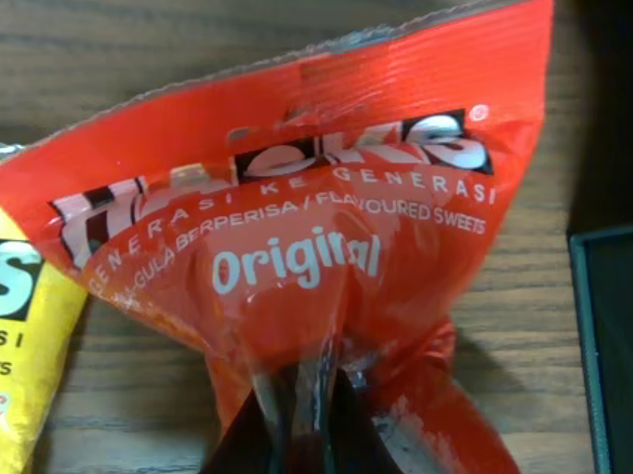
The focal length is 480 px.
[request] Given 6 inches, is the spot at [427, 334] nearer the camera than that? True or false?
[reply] true
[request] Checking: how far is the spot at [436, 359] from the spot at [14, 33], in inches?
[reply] 5.9 inches
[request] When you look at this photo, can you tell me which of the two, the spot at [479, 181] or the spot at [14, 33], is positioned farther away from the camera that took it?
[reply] the spot at [14, 33]
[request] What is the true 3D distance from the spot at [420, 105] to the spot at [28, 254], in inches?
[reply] 3.9 inches
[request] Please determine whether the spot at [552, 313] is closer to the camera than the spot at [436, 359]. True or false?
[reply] false
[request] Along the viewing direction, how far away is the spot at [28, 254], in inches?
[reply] 4.6 inches
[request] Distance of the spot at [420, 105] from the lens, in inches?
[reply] 4.0 inches
